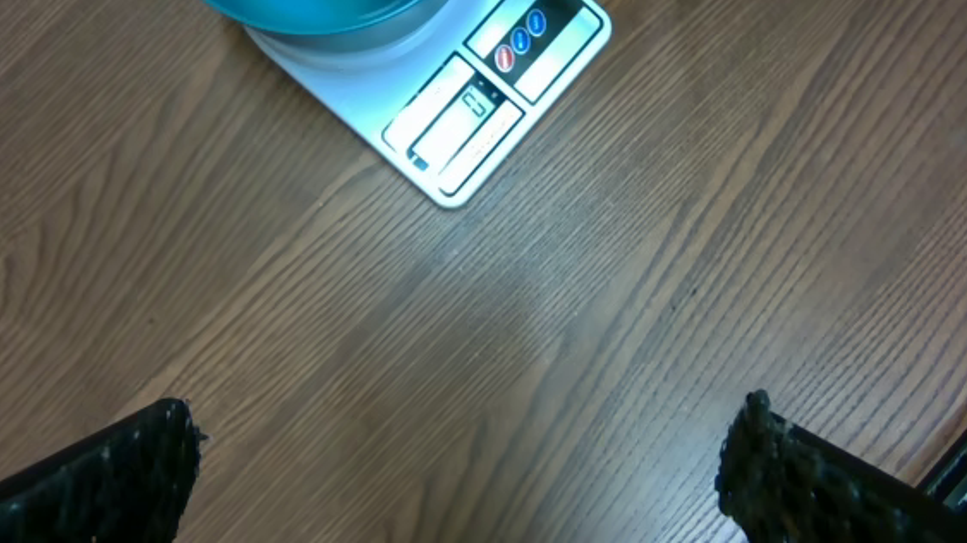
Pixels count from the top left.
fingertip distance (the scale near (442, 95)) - 25.6 centimetres
